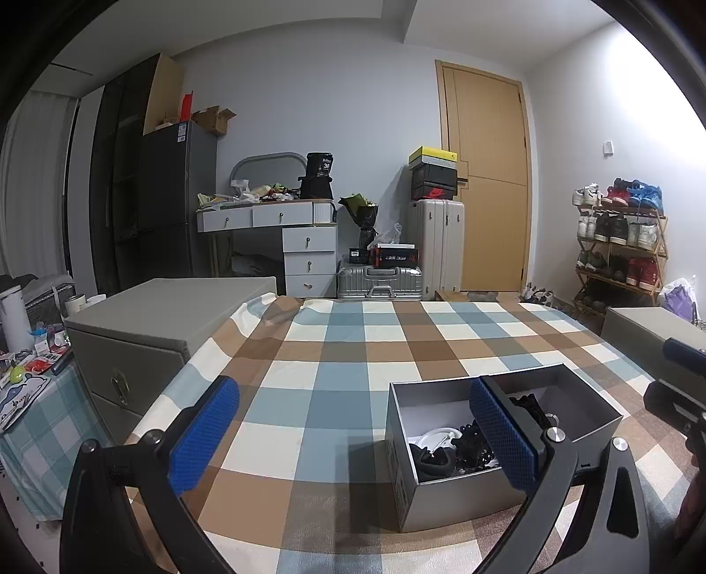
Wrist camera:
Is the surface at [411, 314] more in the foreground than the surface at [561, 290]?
yes
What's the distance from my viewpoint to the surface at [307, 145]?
185 centimetres
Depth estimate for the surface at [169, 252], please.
160 centimetres
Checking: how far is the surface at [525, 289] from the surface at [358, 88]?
220 centimetres
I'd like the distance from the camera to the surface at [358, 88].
171 centimetres
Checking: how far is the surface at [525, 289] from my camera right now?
203 centimetres
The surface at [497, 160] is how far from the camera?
190 centimetres
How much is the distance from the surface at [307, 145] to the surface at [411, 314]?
188 centimetres
